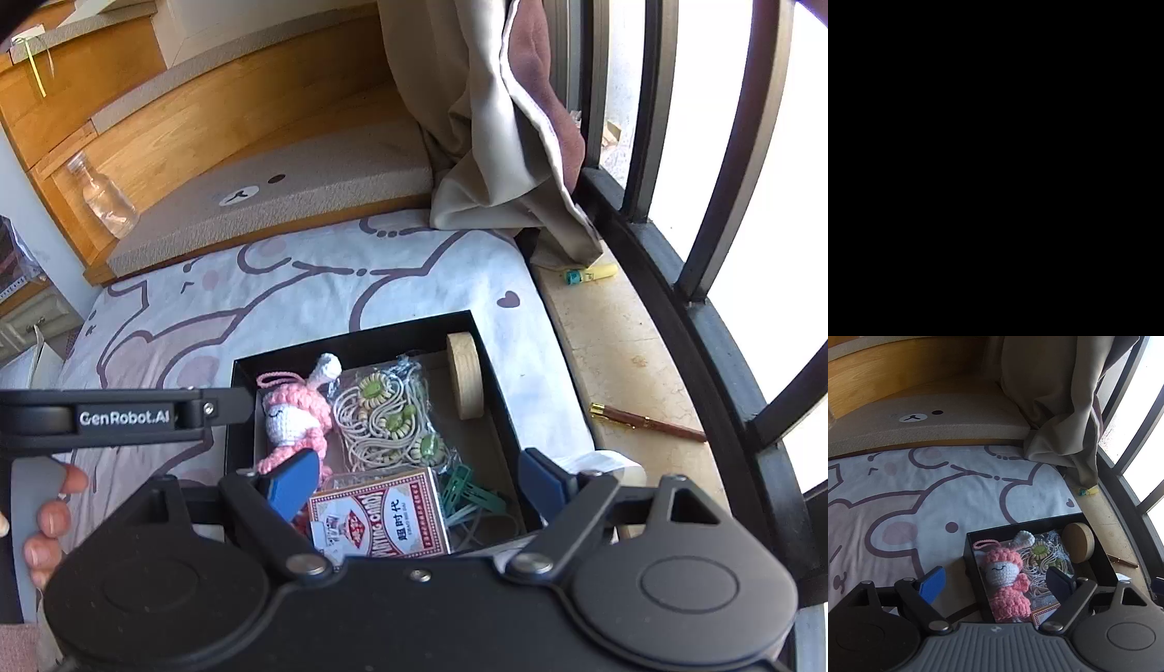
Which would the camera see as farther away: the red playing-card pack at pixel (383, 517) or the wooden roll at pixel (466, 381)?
the wooden roll
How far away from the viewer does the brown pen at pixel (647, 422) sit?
Close to 33.5 centimetres.
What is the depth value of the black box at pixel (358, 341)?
29.8 centimetres, roughly.
